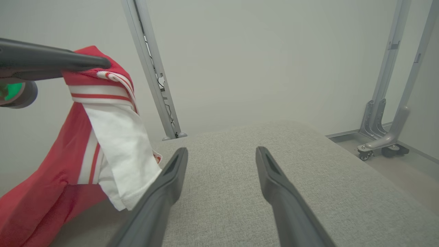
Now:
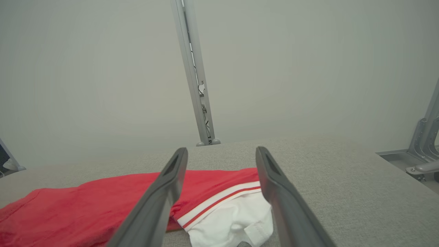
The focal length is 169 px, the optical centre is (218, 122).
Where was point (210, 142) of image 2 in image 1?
[176, 136]
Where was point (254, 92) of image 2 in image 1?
[216, 83]
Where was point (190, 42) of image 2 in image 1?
[144, 34]
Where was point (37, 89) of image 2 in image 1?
out of view
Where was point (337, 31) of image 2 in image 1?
[290, 21]
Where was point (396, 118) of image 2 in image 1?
[347, 101]
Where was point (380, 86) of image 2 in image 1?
[331, 73]
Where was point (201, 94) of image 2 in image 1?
[162, 88]
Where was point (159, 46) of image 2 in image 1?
[109, 38]
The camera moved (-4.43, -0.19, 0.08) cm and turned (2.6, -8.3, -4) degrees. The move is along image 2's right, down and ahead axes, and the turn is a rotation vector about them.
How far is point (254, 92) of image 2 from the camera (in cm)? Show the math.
Match in image 1: (216, 83)
Lens distortion: small
With the camera's turn undone = (216, 83) rotated by (-2.6, 8.3, 4) degrees = (243, 91)
Parallax in x = 243 - 254 = -11 px
Pixels from centre = 243 - 218 = 25 px
Depth = (focal length * move right - pixels from centre * move ahead) / parallax = (169 * (-4.43) - 25 * 0.08) / (-11) = (-748.67 - 2) / (-11) = -750.67 / (-11) = 68.2 cm
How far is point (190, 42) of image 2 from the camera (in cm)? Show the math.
Match in image 1: (144, 34)
Lens distortion: small
With the camera's turn undone = (144, 34) rotated by (-2.6, 8.3, 4) degrees = (178, 44)
Parallax in x = 178 - 190 = -12 px
Pixels from centre = 178 - 218 = -40 px
Depth = (focal length * move right - pixels from centre * move ahead) / parallax = (169 * (-4.43) - (-40) * 0.08) / (-12) = (-748.67 - (-3.2)) / (-12) = -745.47 / (-12) = 62.1 cm
